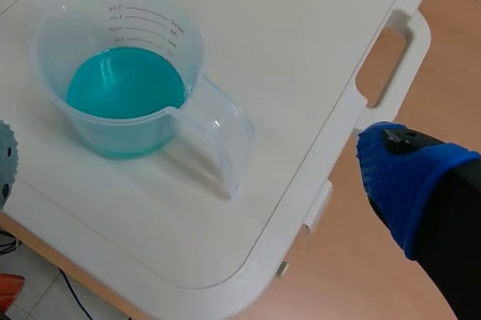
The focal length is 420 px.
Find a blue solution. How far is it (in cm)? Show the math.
Pixel: (124, 83)
Opposite edges: (71, 83), (183, 83)
Span in pixels = 183 - 71 = 112 px
True span ~ 7.8 cm
Depth = focal length * true span / span in pixels = 420 * 7.8 / 112 = 29.2 cm
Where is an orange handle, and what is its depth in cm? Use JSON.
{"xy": [3, 287], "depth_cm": 47.3}
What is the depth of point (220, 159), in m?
0.295
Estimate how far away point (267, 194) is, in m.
0.308
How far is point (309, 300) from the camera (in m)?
0.508
